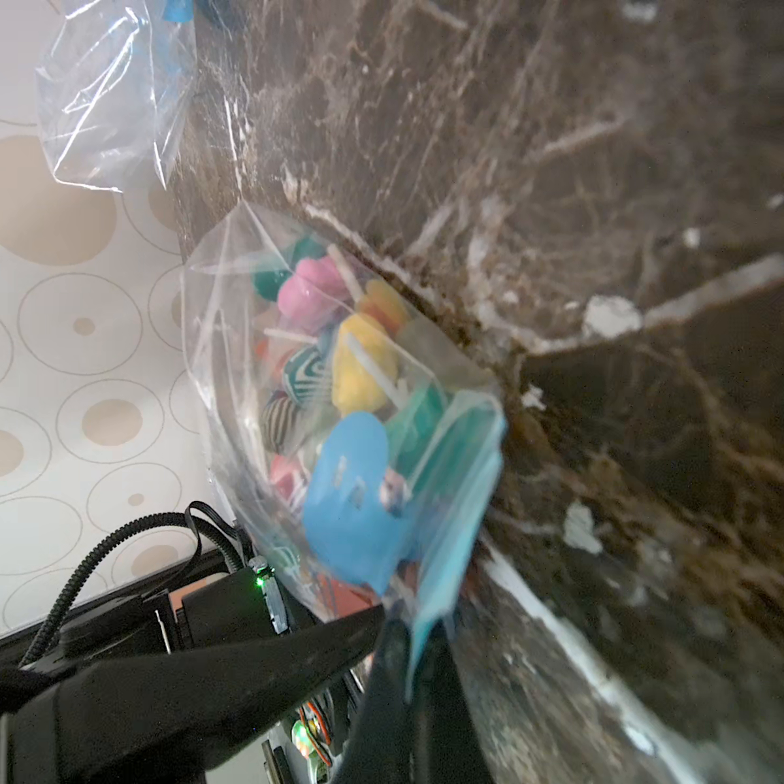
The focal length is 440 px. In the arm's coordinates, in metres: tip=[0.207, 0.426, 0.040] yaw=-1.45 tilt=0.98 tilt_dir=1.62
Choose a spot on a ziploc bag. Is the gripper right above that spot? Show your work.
Ziploc bag: pixel (116, 72)
Where the gripper would land: (506, 582)
Gap right in the image ≈ -0.225 m
Gap up in the image ≈ 0.130 m
Image right, in the arm's axes = (cos(yaw), sin(yaw)) = (cos(-1.45), sin(-1.45)) = (0.121, -0.993)
Image up, in the arm's axes = (-sin(yaw), cos(yaw)) = (0.993, 0.121)
Move = gap right × image right + gap up × image up = -0.225 × (0.121, -0.993) + 0.130 × (0.993, 0.121) = (0.102, 0.239) m
Target = tip + move = (0.207, 0.426) + (0.102, 0.239) = (0.309, 0.665) m
Length of the move = √(0.102² + 0.239²) = 0.260 m
Lined up (within 0.02 m)? 0.260 ≥ 0.02, so no
